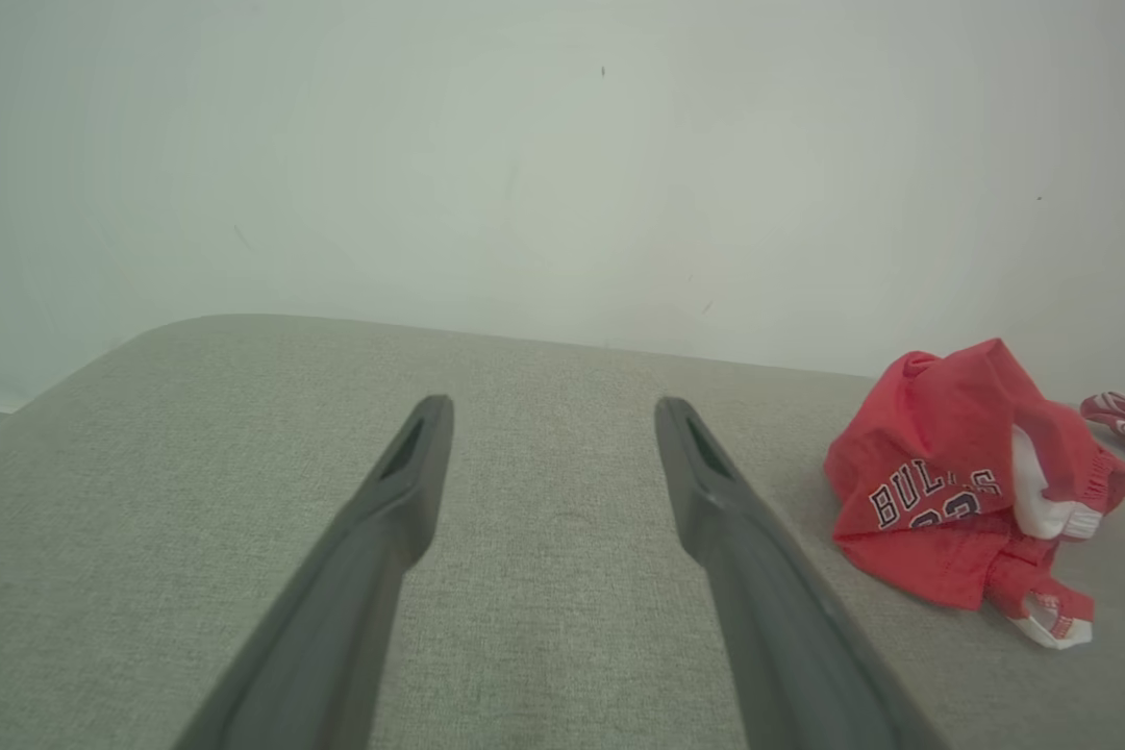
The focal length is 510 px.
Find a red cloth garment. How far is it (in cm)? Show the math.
Pixel: (972, 472)
Opposite edges: (936, 602), (1025, 374)
Size in pixels = √((1025 − 936)² + (602 − 374)²) = 245 px
Real size ≈ 11.7 cm
Depth = focal length × real size ÷ size in pixels = 510 × 11.7 ÷ 245 = 24.4 cm
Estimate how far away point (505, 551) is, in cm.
24.7
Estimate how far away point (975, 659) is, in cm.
22.6
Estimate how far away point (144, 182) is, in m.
0.578
